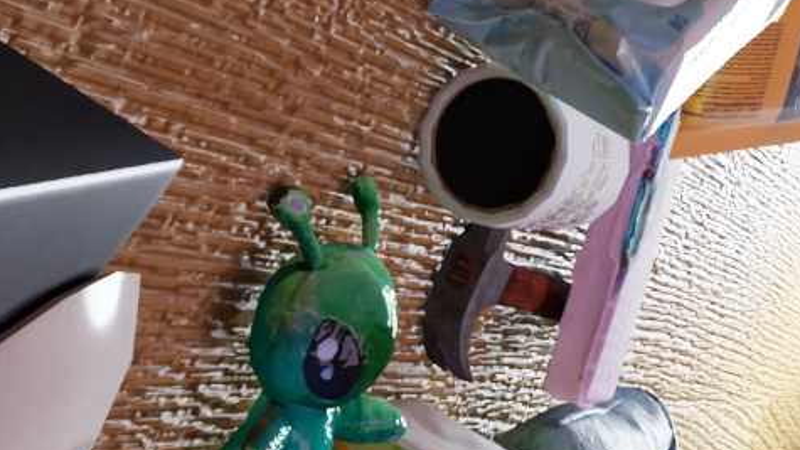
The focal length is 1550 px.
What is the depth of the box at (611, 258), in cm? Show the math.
Endpoints: (674, 112), (592, 405)
Actual span ≈ 19.1 cm
Span in pixels = √((674 - 592)² + (405 - 112)²) = 304 px
Depth = focal length · actual span / span in pixels = 1550 · 19.1 / 304 = 97.4 cm
